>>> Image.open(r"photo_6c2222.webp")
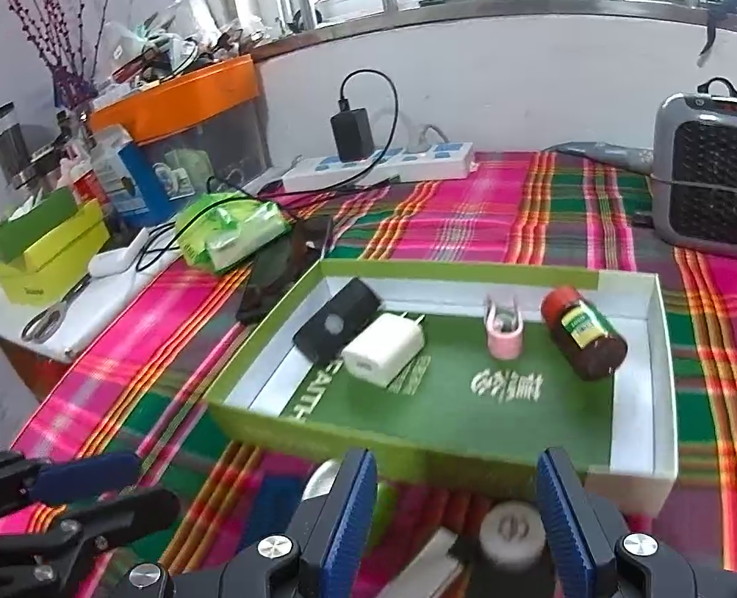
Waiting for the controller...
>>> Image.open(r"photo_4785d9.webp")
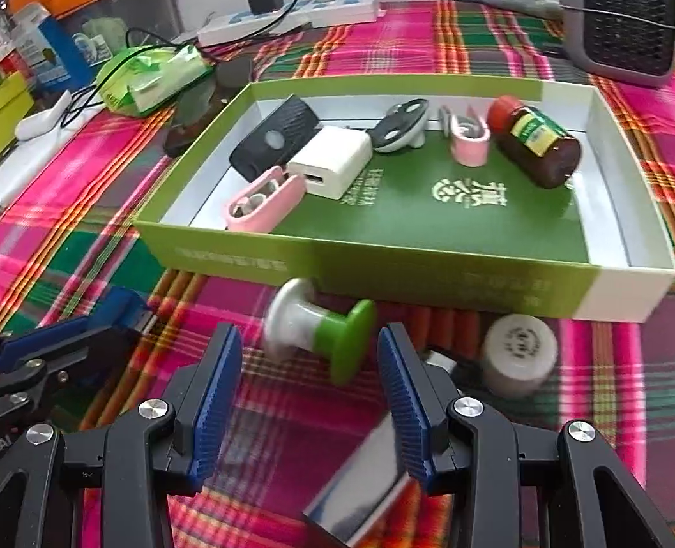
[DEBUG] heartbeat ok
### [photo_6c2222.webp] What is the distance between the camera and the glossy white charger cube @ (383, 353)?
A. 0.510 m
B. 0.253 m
B

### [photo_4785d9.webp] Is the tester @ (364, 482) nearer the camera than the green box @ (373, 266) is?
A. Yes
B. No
A

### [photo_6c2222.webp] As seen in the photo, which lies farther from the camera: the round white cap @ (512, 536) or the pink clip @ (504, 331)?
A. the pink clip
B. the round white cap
A

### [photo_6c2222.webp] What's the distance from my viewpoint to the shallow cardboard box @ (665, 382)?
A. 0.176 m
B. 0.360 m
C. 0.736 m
A

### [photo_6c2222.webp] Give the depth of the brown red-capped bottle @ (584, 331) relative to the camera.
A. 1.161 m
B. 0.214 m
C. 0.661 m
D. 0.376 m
B

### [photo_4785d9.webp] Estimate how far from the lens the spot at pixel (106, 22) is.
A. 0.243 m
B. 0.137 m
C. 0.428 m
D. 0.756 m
C

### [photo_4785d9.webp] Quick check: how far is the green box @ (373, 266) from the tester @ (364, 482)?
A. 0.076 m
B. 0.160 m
A

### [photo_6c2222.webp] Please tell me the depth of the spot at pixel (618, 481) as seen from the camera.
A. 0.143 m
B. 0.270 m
A

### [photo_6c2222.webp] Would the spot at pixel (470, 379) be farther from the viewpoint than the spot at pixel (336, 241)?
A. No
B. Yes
A

